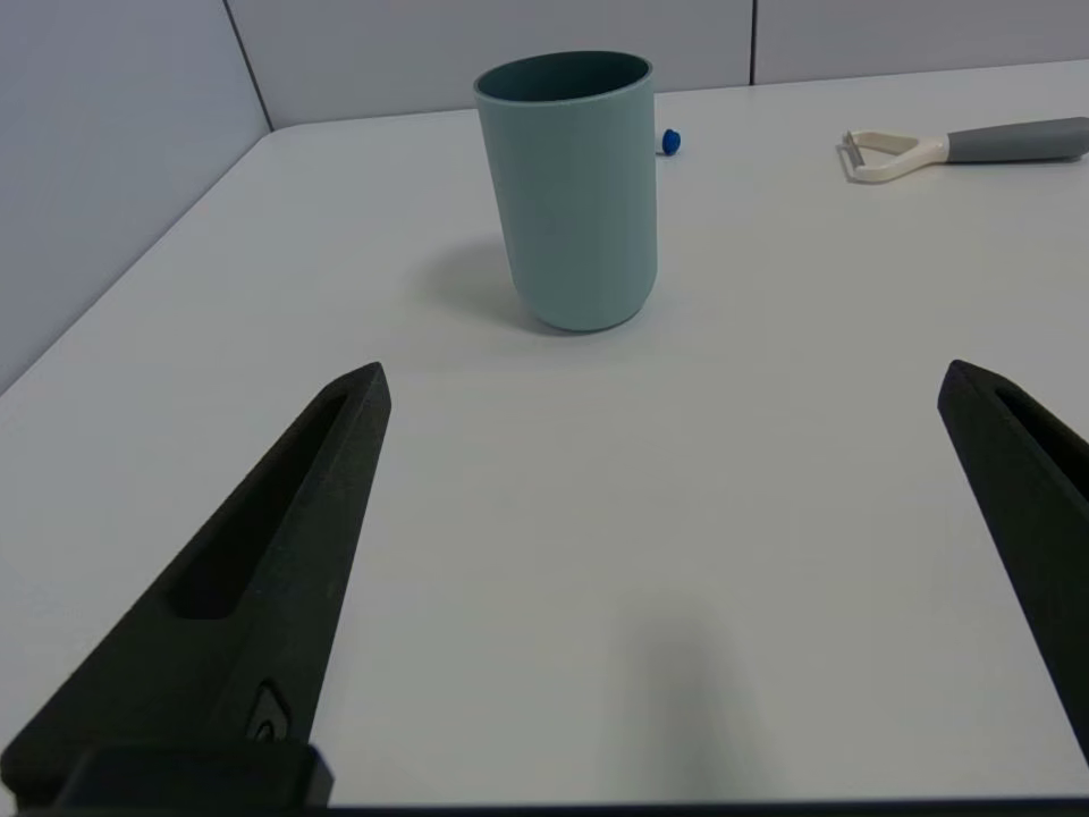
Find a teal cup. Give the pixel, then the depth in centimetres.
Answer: <571, 187>, 28.5 centimetres
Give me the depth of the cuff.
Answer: I can't see the cuff here.
